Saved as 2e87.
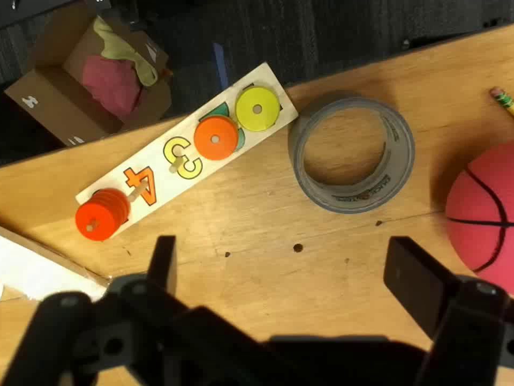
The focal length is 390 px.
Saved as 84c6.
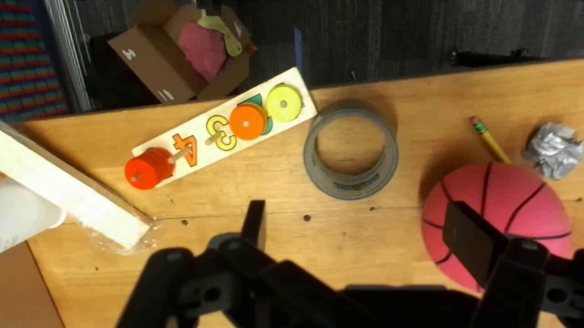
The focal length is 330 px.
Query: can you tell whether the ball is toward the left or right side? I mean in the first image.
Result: right
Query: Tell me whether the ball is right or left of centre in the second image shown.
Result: right
